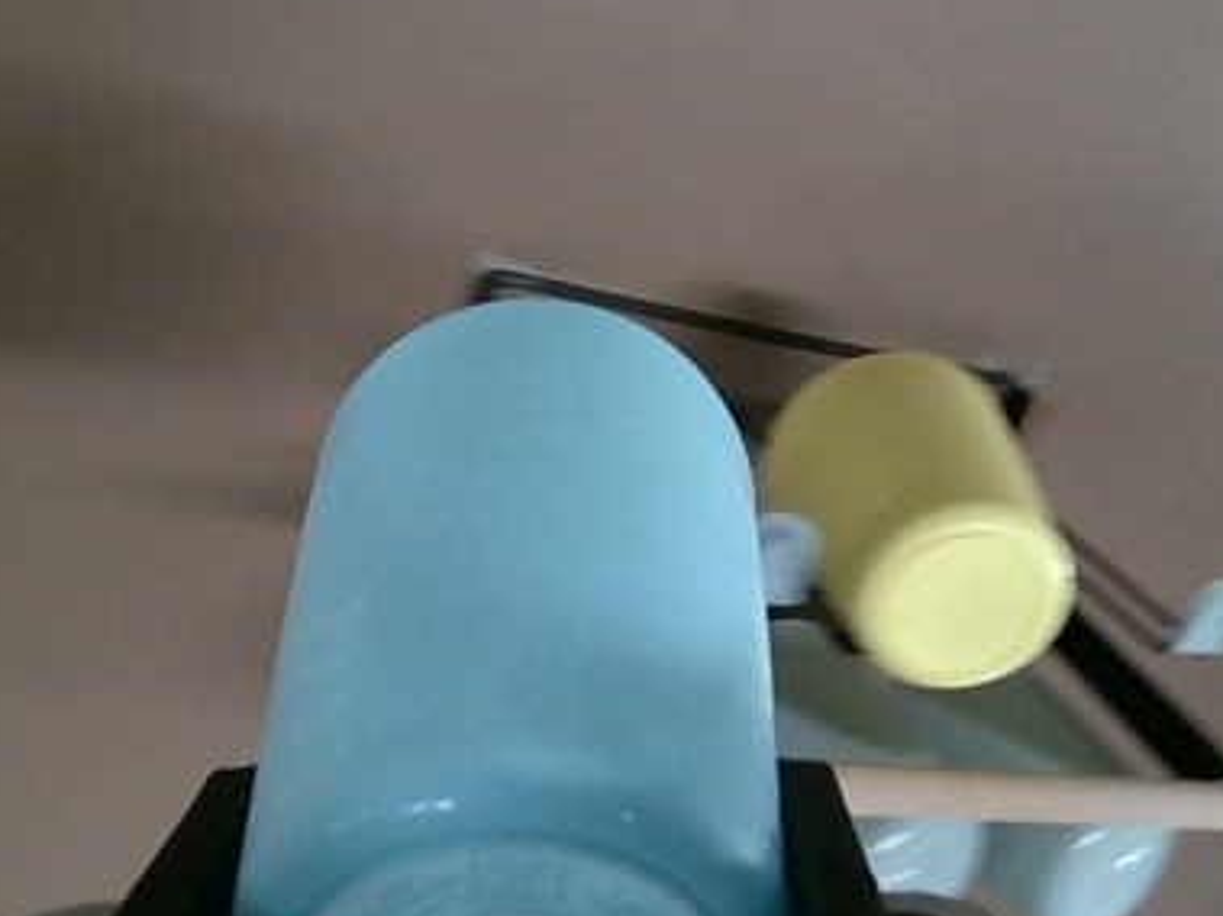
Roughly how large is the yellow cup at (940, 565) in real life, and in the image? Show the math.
Actual size ≈ 10.6 cm
Edge pixels: (840, 364), (997, 678)
Apparent size = √((997 − 840)² + (678 − 364)²) = 351 px
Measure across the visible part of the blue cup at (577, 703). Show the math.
Actual size ≈ 5.8 cm
Edge pixels: (272, 703), (769, 703)
Apparent size = 769 − 272 = 497 px
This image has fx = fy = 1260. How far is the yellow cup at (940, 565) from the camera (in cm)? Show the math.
Depth = focal length × actual size ÷ apparent size = 1260 × 10.6 ÷ 351 = 38.1 cm
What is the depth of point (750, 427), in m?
0.48
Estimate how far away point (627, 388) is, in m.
0.18
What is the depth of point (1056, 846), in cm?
38.4
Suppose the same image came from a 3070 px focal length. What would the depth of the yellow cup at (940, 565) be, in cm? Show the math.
Depth = focal length × actual size ÷ apparent size = 3070 × 10.6 ÷ 351 = 92.7 cm
